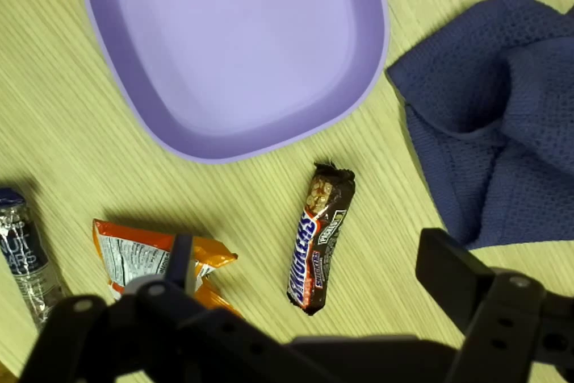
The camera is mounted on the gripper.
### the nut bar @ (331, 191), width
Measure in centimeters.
I'd put it at 3.1 centimetres.

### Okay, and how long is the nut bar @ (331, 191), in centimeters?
It comes to about 11.5 centimetres.

